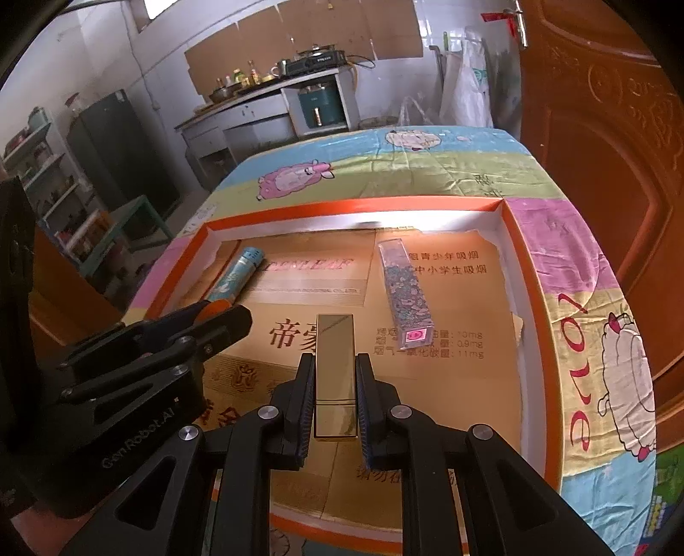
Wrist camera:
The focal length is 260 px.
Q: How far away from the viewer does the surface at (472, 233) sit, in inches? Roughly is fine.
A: 8 inches
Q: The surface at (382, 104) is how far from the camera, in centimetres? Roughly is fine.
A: 147 centimetres
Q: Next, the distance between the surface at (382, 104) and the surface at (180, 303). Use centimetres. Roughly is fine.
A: 187 centimetres
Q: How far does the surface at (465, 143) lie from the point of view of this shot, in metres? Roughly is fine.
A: 0.32 metres
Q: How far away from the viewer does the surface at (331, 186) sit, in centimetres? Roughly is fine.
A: 30 centimetres
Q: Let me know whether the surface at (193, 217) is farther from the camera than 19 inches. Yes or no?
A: No
